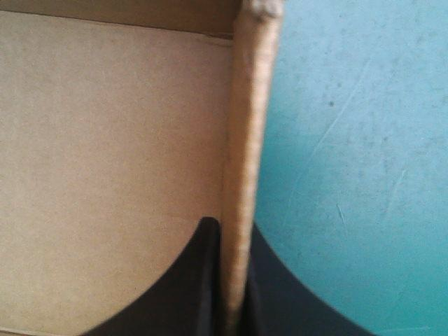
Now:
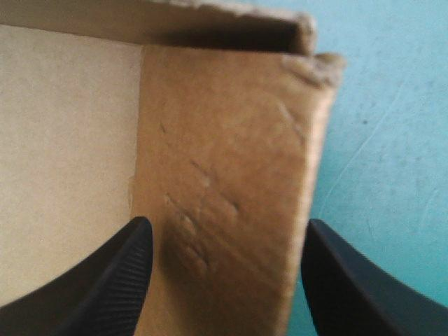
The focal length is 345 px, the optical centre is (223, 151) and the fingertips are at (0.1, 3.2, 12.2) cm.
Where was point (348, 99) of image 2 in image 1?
[314, 80]
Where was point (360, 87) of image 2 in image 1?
[326, 68]
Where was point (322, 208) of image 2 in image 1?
[291, 194]
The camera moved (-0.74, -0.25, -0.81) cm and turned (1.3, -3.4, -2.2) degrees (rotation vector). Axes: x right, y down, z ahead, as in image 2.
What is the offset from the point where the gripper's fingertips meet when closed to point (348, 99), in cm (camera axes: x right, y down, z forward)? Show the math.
In image 1: (314, 80)
Lens distortion: small, but the parallax is too slight for a reliable depth
Depth by eye ≈ 16.4 cm
Right of the camera = (x - centre x) * depth / focal length = (348 - 223) * 16.4 / 345 = 5.9 cm
Down from the camera = (y - centre y) * depth / focal length = (99 - 151) * 16.4 / 345 = -2.5 cm
From the fingertips = (right, down, depth) - fingertips = (5.9, -2.5, 16.4) - (0.1, 3.2, 12.2) = (5.8, -5.7, 4.2) cm
Is that point where the fingertips would close? no
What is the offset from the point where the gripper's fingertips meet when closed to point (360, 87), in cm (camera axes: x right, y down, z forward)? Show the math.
In image 1: (326, 68)
Lens distortion: small
Corrected for the turn = (326, 68) rotated by (-1.3, 3.4, 2.2) degrees = (351, 79)
Parallax in x = 351 - 360 = -9 px, too small to triangulate
Depth by eye ≈ 16.2 cm
Right of the camera = (x - centre x) * depth / focal length = (360 - 223) * 16.2 / 345 = 6.4 cm
Down from the camera = (y - centre y) * depth / focal length = (87 - 151) * 16.2 / 345 = -3.0 cm
From the fingertips = (right, down, depth) - fingertips = (6.4, -3.0, 16.2) - (0.1, 3.2, 12.2) = (6.3, -6.2, 4.0) cm
Is that point where the fingertips would close? no
